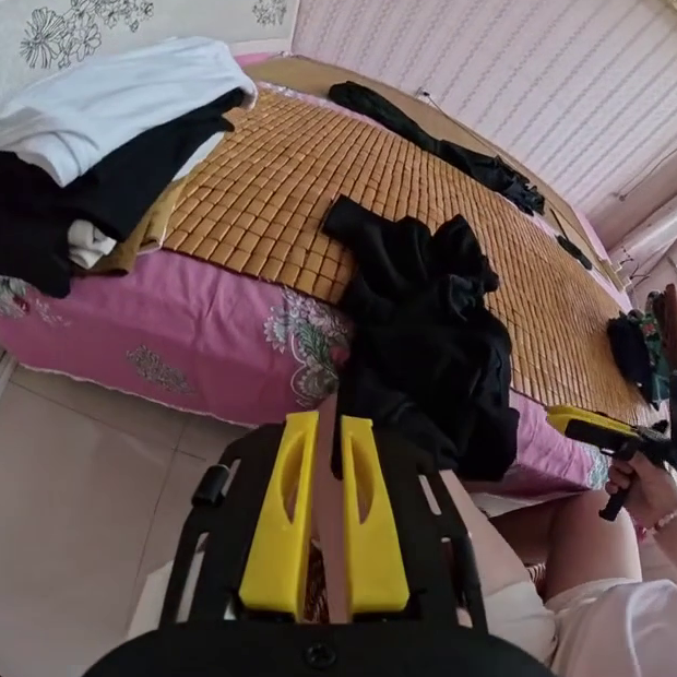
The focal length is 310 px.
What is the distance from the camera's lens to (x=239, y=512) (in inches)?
2.72

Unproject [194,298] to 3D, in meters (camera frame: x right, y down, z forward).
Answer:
(-0.196, -0.062, 0.404)

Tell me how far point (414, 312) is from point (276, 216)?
11.66 inches

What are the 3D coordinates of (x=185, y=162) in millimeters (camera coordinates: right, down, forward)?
(-203, -254, 369)

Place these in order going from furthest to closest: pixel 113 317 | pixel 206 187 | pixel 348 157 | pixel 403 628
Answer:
pixel 348 157, pixel 206 187, pixel 113 317, pixel 403 628

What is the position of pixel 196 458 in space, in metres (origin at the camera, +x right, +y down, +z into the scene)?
(-0.421, 0.333, 0.793)

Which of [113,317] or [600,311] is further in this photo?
[600,311]

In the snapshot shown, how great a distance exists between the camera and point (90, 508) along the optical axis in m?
0.604

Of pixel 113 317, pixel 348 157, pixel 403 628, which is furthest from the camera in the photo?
pixel 348 157

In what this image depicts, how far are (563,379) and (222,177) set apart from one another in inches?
34.52

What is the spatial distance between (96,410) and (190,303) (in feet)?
2.250

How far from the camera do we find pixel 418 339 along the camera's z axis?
40.5 centimetres

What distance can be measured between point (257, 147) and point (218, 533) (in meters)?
0.813

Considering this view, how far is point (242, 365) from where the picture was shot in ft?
1.362

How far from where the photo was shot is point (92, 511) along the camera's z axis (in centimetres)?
60.2

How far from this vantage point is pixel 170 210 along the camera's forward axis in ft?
1.459

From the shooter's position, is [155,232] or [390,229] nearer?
[155,232]

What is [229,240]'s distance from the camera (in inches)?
18.52

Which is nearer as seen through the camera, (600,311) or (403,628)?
(403,628)

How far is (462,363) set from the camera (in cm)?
38.2

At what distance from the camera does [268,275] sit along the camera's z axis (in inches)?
17.81

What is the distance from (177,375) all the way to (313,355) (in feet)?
0.779

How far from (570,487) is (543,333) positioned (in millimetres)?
386
